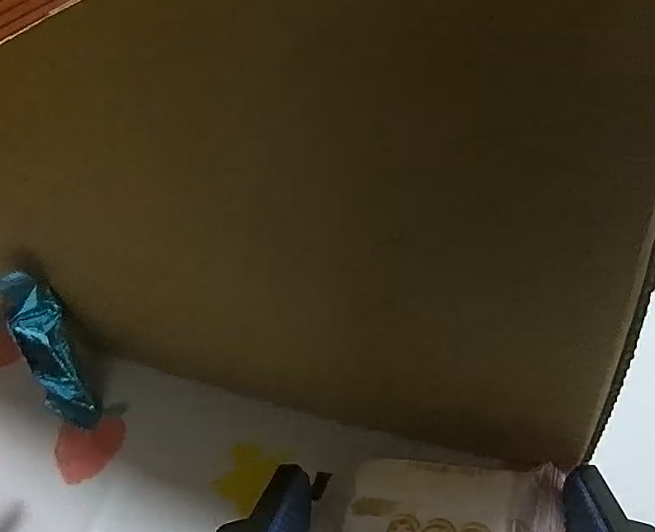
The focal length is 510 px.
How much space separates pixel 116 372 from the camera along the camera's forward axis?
0.18 meters

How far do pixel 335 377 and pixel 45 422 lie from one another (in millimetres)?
133

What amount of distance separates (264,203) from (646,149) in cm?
5.9

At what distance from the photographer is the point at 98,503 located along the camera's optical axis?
14.2 cm

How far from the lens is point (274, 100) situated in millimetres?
69

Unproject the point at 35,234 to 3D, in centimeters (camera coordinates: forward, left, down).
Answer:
(13.6, 8.9, -1.3)

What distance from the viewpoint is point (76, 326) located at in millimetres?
182

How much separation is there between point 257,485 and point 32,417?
0.11 m

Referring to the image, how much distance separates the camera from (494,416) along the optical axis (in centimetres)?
10.4

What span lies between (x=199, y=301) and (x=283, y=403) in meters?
0.04

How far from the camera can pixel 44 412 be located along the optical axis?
17.9cm

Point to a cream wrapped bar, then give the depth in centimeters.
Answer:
(430, 526), 10.0 centimeters

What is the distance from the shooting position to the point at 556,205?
2.40 inches

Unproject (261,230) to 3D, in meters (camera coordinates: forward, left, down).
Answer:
(0.091, 0.012, -0.006)

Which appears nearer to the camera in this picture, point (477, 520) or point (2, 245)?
point (477, 520)

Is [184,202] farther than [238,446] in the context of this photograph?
No

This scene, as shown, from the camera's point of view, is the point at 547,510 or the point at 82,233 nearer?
the point at 547,510

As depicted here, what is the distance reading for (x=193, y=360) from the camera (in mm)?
151
